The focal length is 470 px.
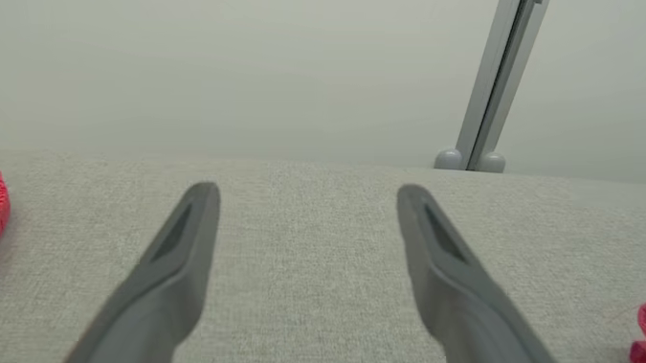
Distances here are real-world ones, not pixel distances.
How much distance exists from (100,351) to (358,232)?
257 mm

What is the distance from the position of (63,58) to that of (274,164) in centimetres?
41.3

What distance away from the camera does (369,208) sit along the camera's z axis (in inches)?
13.66

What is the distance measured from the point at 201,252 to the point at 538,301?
9.61 inches

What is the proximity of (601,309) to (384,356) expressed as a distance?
139 millimetres

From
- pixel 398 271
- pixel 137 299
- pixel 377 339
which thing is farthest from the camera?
pixel 398 271

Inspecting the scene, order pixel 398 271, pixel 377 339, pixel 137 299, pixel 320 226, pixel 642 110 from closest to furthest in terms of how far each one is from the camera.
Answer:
1. pixel 137 299
2. pixel 377 339
3. pixel 398 271
4. pixel 320 226
5. pixel 642 110

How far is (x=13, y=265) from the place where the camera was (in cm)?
26.1

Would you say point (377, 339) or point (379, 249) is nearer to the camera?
point (377, 339)

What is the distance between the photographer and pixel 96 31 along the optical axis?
23.81 inches

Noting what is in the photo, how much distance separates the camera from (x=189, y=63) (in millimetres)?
634

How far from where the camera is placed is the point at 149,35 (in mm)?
611

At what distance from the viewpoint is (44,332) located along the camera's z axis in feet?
0.738

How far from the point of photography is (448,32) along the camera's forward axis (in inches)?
24.48

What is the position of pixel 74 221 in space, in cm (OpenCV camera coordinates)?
(-16.1, 2.6, 30.1)

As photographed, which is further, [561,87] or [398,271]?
[561,87]

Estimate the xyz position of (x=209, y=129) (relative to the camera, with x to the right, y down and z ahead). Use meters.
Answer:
(-0.169, -0.077, 0.690)

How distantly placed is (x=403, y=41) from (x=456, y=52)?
0.253 ft

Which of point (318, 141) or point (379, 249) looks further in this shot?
point (318, 141)

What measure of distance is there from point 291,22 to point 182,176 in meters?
0.324

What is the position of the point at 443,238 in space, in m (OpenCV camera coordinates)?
(0.022, 0.010, 0.086)

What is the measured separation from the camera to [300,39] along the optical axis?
24.44 inches

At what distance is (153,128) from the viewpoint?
0.685 meters
